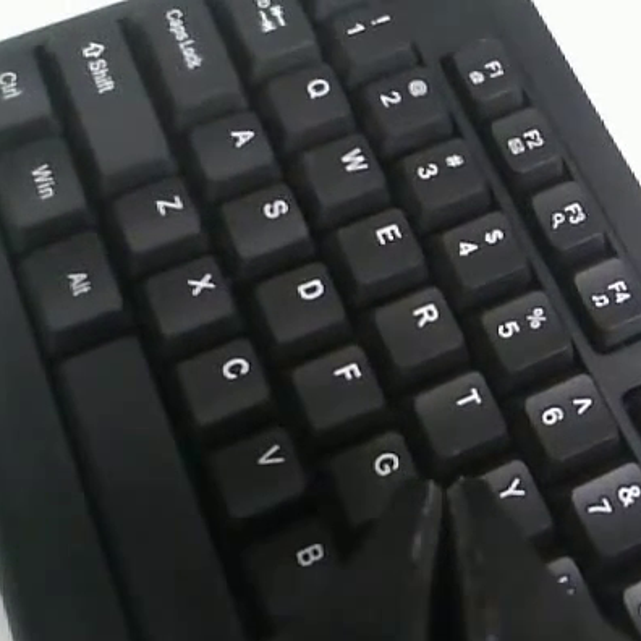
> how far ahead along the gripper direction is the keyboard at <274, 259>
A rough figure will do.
2 in
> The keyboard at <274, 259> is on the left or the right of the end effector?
left
